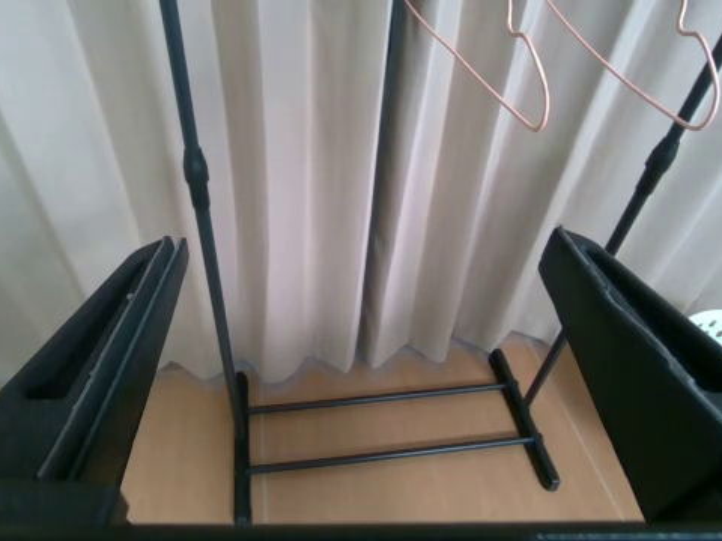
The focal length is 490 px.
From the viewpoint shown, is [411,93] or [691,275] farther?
[691,275]

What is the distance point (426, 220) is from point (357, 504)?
68.4 cm

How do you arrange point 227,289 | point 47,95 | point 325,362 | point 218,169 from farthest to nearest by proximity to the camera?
1. point 325,362
2. point 227,289
3. point 218,169
4. point 47,95

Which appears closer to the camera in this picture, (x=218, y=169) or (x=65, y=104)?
(x=65, y=104)

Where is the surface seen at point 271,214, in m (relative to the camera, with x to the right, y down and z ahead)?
(-0.180, -0.113, 0.975)

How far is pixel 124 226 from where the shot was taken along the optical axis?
973 mm

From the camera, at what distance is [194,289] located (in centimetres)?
111.8

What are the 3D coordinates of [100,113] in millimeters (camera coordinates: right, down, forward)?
(-446, -269, 810)

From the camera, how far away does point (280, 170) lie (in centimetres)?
93.0

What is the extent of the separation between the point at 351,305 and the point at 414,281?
17.8 cm

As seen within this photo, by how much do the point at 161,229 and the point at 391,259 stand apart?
494 mm

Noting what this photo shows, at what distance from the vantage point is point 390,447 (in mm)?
1274

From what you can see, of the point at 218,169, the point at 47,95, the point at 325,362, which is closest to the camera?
the point at 47,95

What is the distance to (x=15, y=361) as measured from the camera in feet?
4.049

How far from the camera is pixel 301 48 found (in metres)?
0.808

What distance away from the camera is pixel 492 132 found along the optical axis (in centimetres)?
92.8

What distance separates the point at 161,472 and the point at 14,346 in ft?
1.630

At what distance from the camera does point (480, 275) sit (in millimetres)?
1320

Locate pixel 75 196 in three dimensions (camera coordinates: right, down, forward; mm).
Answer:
(-531, -139, 881)

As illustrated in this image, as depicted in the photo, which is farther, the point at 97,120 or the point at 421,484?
the point at 421,484

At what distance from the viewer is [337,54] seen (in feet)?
2.675

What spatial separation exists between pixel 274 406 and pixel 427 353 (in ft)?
1.498

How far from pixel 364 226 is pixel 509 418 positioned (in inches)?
27.98
